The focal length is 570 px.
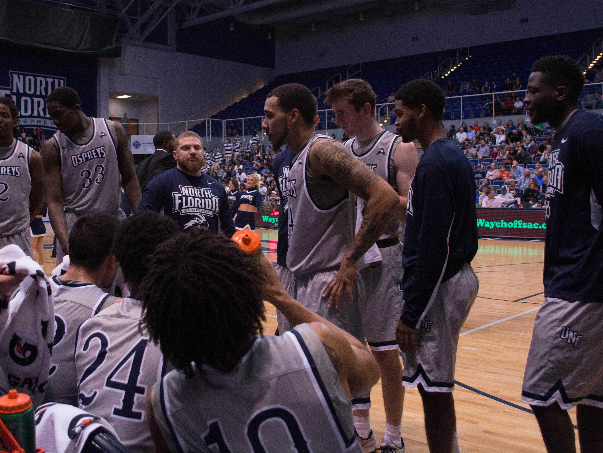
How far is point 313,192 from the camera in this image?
2.75m

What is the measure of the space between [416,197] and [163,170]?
3202 millimetres

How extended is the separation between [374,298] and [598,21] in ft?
76.1

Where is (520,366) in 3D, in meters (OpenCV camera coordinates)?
(1.71, 1.09, 4.44)

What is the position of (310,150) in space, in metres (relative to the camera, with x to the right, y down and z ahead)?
(0.04, -0.37, 2.73)

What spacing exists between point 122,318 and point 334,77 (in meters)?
26.8

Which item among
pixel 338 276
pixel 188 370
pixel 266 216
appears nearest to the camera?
pixel 188 370

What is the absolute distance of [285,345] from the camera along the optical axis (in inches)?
49.9

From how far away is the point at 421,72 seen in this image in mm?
25176

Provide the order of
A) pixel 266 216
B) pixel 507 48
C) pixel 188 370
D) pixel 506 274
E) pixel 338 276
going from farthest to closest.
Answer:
pixel 507 48, pixel 266 216, pixel 506 274, pixel 338 276, pixel 188 370

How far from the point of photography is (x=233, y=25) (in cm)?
2862

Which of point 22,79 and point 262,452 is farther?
point 22,79

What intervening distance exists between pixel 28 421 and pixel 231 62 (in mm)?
30376

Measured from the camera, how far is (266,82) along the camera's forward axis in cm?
3097

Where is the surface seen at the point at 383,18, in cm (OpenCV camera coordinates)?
(392, -985, 2698)

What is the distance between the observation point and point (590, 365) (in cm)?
213

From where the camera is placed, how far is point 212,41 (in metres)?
29.1

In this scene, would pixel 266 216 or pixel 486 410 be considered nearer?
pixel 486 410

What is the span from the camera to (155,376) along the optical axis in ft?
5.38

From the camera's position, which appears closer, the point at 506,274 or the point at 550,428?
the point at 550,428

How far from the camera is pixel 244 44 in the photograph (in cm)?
3013

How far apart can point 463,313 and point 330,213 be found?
0.77m

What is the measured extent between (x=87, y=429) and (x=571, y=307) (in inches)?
67.8
